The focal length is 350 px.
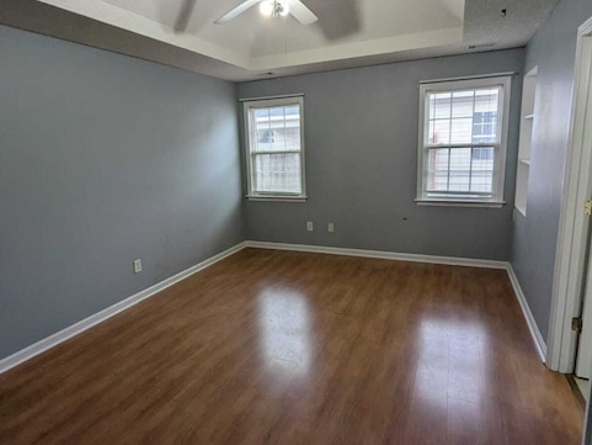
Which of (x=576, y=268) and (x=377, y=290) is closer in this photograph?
(x=576, y=268)

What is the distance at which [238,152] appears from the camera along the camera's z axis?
5.02 m

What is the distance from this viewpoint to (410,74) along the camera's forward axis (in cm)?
408

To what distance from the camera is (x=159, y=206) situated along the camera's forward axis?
12.1 feet

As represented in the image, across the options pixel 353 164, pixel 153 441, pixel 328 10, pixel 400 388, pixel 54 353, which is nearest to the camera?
pixel 153 441

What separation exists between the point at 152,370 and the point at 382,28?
3672mm

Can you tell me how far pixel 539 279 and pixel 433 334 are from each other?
85 cm

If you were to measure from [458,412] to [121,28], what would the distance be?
3.37 m

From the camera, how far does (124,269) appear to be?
10.9 feet

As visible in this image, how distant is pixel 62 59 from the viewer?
2.65 m

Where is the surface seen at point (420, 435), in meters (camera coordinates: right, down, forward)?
(0.62, 1.07, 1.85)

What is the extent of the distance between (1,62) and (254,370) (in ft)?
8.79

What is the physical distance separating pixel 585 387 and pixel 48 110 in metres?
4.01

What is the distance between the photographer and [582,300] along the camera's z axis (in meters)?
2.16

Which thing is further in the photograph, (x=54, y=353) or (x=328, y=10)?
(x=328, y=10)

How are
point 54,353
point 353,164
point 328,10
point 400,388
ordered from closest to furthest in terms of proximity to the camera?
point 400,388 < point 54,353 < point 328,10 < point 353,164

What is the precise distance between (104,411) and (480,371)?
232cm

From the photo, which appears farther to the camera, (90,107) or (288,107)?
(288,107)

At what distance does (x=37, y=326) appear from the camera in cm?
259

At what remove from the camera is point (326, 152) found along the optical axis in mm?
4624

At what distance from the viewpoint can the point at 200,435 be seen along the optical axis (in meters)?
1.86

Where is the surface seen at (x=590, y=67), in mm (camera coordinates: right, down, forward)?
(1533, -814, 1901)

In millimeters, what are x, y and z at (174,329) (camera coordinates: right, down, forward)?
(-1025, 892, 2943)
